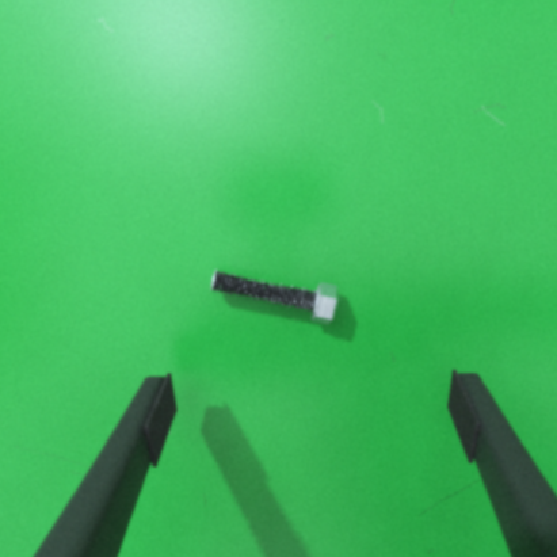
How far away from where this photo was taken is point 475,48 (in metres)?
0.116

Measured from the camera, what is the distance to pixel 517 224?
0.124 metres

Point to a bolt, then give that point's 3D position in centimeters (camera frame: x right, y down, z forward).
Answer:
(294,297), at (0.4, 0.5, 12.1)

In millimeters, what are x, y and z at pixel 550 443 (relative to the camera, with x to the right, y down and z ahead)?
(81, 49, 135)

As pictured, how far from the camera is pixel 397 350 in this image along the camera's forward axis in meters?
0.130

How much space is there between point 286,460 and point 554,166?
11.0 cm

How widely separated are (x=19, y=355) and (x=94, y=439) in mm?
30

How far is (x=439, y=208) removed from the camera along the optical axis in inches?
4.84

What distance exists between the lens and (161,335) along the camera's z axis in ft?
0.425

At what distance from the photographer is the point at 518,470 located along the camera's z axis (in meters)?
0.082

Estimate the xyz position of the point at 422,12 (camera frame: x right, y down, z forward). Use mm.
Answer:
(36, -67, 114)

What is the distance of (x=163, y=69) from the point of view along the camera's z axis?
117 mm

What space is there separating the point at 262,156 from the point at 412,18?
0.051 metres

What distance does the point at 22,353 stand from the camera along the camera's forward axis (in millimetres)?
131

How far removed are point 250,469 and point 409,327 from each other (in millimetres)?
61
